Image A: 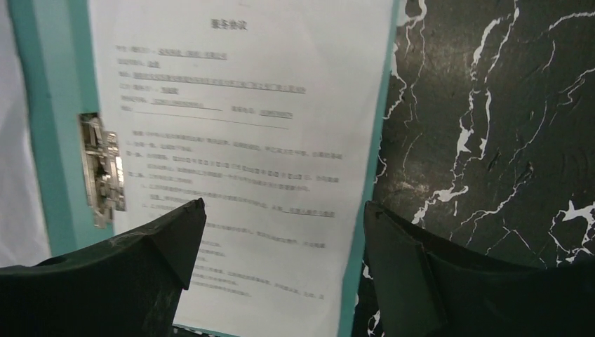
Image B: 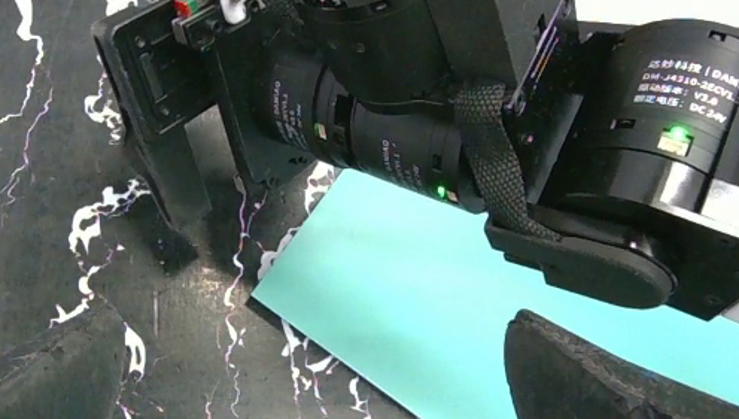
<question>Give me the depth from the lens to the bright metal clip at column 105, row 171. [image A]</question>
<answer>25.4 cm</answer>
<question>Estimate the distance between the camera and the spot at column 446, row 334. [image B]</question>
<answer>39.5 cm</answer>
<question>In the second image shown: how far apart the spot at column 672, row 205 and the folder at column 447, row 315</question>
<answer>23.5 cm</answer>
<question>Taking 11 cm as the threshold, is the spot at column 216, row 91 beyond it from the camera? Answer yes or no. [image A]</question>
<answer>yes</answer>
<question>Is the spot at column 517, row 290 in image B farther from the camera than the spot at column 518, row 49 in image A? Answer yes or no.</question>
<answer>yes</answer>
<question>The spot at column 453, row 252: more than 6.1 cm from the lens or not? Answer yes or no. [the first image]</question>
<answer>yes</answer>
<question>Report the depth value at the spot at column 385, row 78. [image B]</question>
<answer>19.0 cm</answer>
